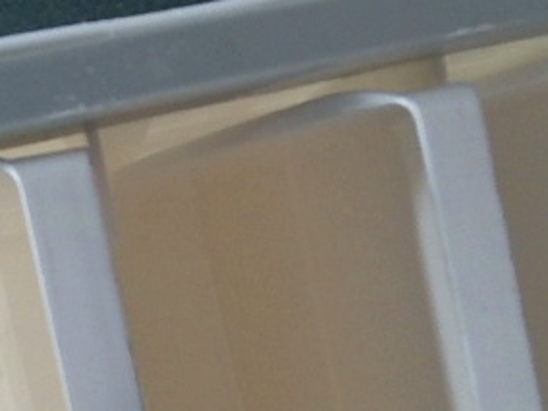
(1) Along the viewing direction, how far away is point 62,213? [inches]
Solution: 4.6 in
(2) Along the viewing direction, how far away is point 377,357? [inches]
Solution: 6.7 in
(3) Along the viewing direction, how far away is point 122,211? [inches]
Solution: 7.6 in
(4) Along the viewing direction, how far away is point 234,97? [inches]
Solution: 5.0 in
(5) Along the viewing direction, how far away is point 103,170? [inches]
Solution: 4.8 in
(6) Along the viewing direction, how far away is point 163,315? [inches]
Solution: 7.7 in
